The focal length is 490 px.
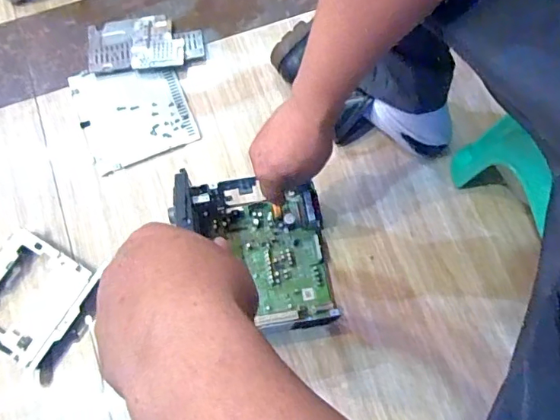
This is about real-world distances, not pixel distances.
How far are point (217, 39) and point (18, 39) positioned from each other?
0.32 meters

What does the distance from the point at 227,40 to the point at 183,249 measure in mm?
625

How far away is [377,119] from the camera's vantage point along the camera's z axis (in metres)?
0.69

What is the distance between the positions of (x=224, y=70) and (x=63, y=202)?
12.14 inches

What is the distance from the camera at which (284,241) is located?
67.1 cm

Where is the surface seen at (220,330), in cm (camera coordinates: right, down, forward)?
(-2.2, 4.4, 18.2)

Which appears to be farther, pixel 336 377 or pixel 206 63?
pixel 206 63

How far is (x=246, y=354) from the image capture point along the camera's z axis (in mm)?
175

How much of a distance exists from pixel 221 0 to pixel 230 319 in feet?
2.41

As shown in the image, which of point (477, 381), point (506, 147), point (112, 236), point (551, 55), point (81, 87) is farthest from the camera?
point (81, 87)

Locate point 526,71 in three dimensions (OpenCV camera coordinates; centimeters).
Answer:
(18.4, -10.4, 36.7)

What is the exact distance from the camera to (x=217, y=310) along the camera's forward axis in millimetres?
190

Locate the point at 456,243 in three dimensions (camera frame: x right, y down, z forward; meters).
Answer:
(0.243, 0.045, 0.677)

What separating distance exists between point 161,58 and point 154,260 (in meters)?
0.61

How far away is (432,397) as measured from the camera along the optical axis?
62.1 cm

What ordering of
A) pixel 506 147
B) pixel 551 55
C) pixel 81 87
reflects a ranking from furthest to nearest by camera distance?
pixel 81 87, pixel 506 147, pixel 551 55

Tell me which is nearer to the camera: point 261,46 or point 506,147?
point 506,147

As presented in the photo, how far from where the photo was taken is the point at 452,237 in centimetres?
68.1

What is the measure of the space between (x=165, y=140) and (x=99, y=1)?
28.3 centimetres

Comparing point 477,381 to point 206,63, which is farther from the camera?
point 206,63

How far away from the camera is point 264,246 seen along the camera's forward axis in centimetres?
66.8

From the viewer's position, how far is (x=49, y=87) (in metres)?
0.77

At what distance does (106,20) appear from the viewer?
80.6cm
